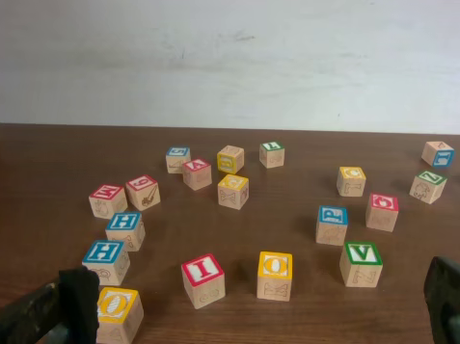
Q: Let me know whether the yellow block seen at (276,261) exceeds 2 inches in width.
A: No.
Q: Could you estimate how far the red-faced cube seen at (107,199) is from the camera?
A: Around 15.0 inches.
